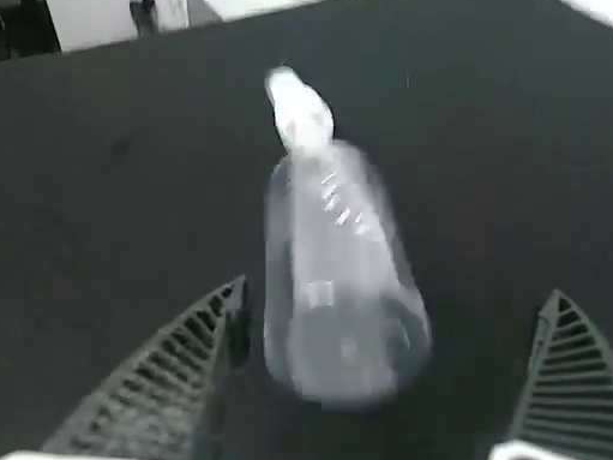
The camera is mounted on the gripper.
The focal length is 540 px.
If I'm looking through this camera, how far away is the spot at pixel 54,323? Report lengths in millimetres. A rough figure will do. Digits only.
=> 192
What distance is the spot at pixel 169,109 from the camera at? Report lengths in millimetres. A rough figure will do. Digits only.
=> 272
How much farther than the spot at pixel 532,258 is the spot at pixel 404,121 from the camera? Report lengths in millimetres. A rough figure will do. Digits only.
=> 57
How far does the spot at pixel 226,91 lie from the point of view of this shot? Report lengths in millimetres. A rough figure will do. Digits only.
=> 281
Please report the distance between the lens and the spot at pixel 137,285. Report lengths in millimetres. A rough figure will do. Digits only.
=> 201
